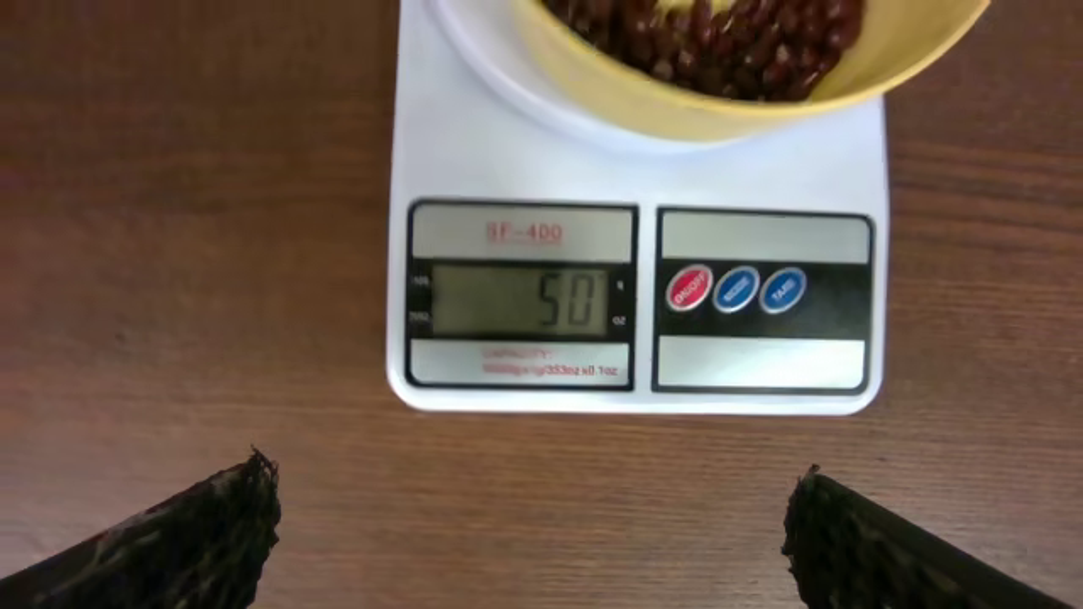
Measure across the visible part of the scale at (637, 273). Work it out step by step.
Physical span ≈ 15.2 cm
Edge pixels: (391, 203), (887, 217)
Span in pixels = √((887 - 391)² + (217 - 203)²) = 496 px
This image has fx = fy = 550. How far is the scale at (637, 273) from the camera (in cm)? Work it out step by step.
Depth = focal length · physical span / span in pixels = 550 · 15.2 / 496 = 16.9 cm
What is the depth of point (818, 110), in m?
0.11
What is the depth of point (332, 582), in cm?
16.9
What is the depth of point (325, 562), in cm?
17.0
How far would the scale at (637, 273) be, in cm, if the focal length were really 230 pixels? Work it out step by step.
Depth = focal length · physical span / span in pixels = 230 · 15.2 / 496 = 7.0 cm
